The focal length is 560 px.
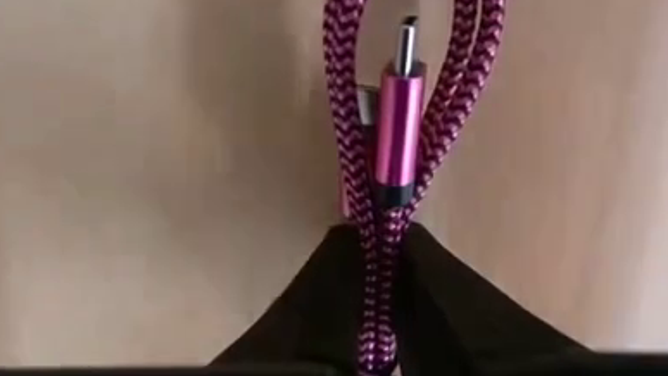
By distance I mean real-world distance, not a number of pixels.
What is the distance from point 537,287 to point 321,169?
0.180 feet

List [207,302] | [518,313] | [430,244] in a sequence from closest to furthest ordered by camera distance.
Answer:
[518,313]
[430,244]
[207,302]

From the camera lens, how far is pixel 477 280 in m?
0.081

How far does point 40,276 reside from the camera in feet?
0.374

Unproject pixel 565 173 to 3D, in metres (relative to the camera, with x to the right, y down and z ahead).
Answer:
(0.046, -0.003, 0.113)

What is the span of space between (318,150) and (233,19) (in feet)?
0.095

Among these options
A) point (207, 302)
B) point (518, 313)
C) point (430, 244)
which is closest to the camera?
point (518, 313)

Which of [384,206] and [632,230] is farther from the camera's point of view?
[632,230]

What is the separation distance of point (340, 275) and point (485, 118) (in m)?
0.046

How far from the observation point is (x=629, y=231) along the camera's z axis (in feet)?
0.393

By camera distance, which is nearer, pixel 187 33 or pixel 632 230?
pixel 187 33

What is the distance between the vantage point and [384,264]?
9.4 cm

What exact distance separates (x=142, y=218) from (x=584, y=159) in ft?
0.291

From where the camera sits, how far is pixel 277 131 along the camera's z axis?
0.105m

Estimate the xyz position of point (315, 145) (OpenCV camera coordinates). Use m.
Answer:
(-0.004, -0.008, 0.107)

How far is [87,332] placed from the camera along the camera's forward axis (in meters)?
0.120

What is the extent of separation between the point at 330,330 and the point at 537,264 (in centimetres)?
7.1

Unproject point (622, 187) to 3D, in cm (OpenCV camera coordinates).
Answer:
(5.9, 0.0, 11.5)

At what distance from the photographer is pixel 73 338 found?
12.1cm

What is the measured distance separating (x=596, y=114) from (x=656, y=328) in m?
0.056

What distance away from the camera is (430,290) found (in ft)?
0.252

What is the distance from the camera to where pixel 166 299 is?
4.66 inches

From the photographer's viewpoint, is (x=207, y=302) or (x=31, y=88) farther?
(x=207, y=302)
